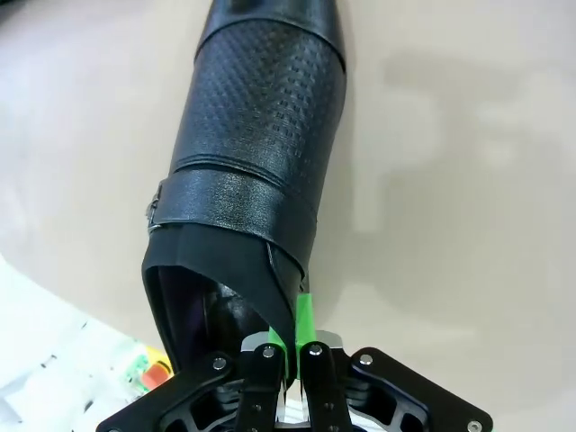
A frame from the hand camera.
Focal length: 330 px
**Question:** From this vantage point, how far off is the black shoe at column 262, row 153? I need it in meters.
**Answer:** The camera is 0.119 meters from the black shoe at column 262, row 153.

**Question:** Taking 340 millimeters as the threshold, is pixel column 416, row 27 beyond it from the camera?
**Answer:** No

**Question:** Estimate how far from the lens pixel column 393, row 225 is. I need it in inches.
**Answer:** I'd say 7.4 inches.

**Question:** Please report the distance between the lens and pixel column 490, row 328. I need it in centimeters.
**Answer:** 18.6 centimeters, roughly.

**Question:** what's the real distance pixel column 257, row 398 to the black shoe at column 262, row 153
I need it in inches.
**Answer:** Close to 3.3 inches.

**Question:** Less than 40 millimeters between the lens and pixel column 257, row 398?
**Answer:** No

